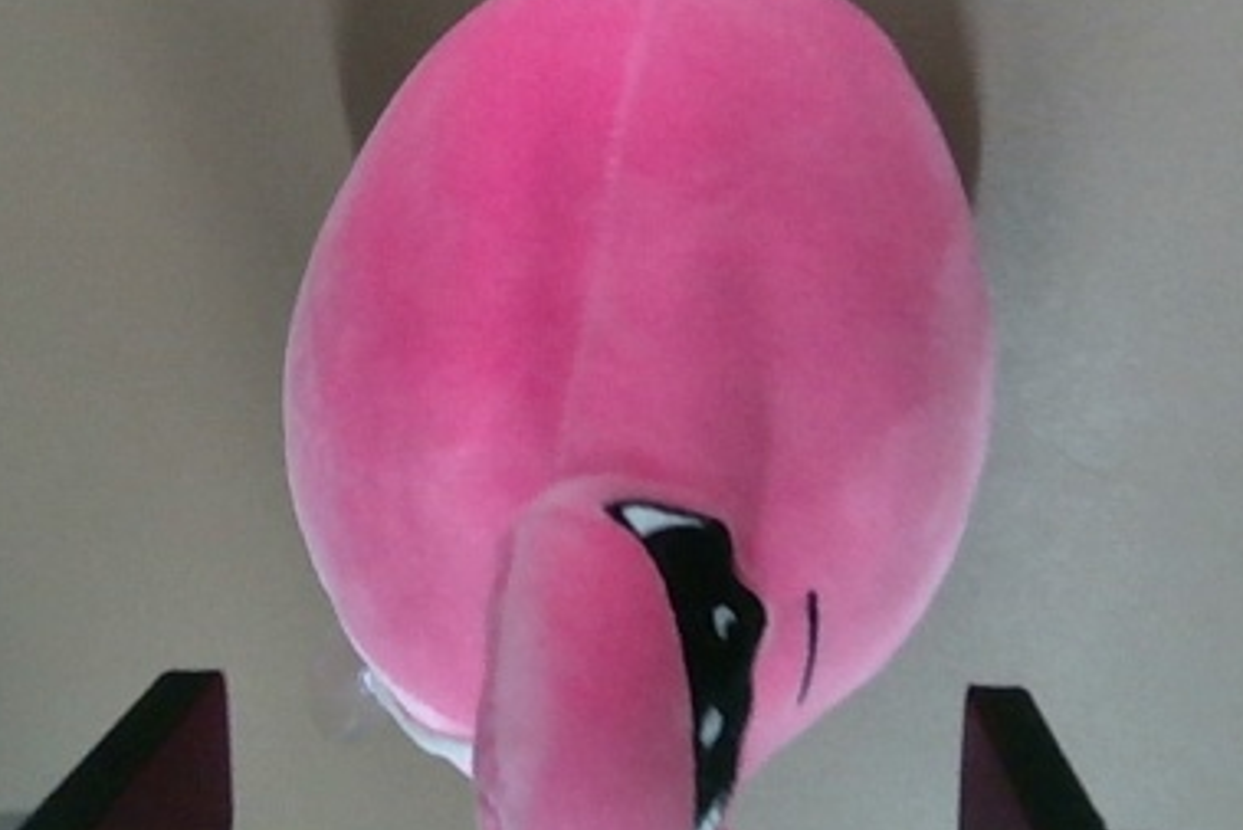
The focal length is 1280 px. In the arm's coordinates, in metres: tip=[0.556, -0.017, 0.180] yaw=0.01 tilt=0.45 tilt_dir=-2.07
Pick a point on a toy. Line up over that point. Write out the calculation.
Toy: at (637, 339)
Going straight down, the gripper lands at: (595, 763)
Offset right in the picture ≈ -0.008 m (measured parallel to the ground, though from here the point appears right of the landing spot)
Offset up in the picture ≈ 0.031 m
Picture right, in the arm's axes = (cos(yaw), sin(yaw)) = (cos(0.01), sin(0.01)) = (1.000, 0.010)
Picture up, in the arm's axes = (-sin(yaw), cos(yaw)) = (-0.010, 1.000)
Move = offset right × picture right + offset up × picture up = -0.008 × (1.000, 0.010) + 0.031 × (-0.010, 1.000) = (-0.008, 0.031) m
Target = tip + move = (0.556, -0.017) + (-0.008, 0.031) = (0.548, 0.014) m
Length of the move = √((-0.008)² + 0.031²) = 0.032 m
Already lined up (within 0.02 m)? 0.032 ≥ 0.02, so no
